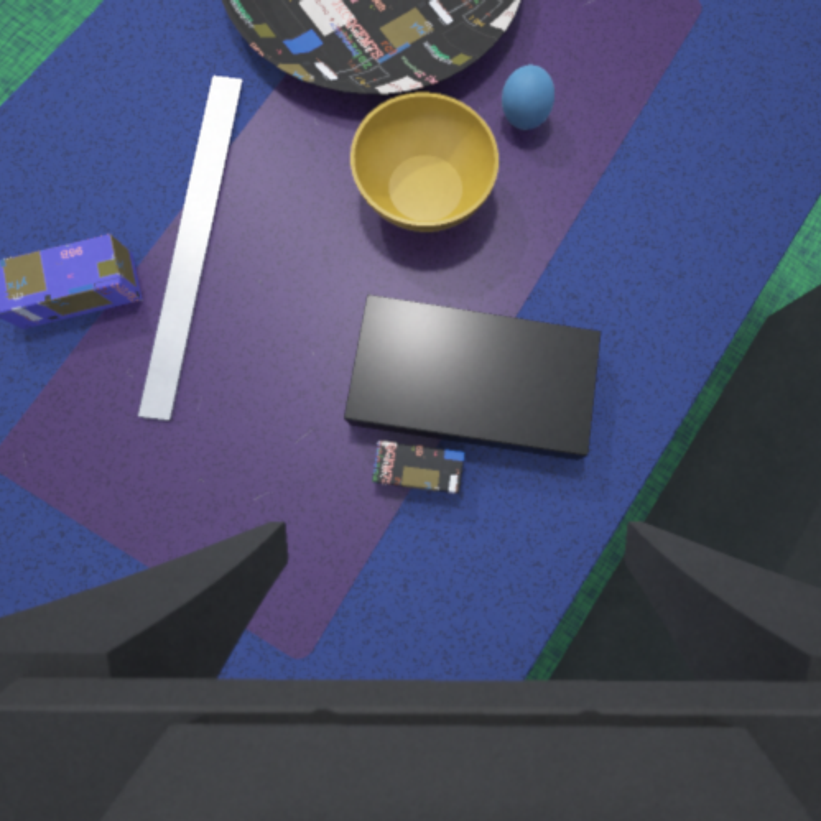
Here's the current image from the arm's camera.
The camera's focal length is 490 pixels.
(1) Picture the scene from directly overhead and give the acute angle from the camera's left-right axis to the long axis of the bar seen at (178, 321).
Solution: 83 deg.
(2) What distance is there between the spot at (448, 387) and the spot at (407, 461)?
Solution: 6.1 cm.
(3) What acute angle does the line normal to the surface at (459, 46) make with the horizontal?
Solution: 68 deg.
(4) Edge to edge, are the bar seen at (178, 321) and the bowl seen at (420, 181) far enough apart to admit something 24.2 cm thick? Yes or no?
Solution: No.
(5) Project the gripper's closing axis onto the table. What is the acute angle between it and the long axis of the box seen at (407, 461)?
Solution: 7 deg.
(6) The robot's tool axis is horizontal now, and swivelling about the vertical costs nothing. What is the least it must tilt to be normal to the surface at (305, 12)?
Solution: 90 deg.
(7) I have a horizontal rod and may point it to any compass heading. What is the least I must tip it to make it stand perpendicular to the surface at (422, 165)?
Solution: 90 deg.
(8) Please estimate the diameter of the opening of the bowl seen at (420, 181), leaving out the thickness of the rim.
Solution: 10.6 cm.
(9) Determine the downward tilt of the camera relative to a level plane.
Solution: 77 deg.
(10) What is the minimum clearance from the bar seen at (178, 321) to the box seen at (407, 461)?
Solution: 15.8 cm.
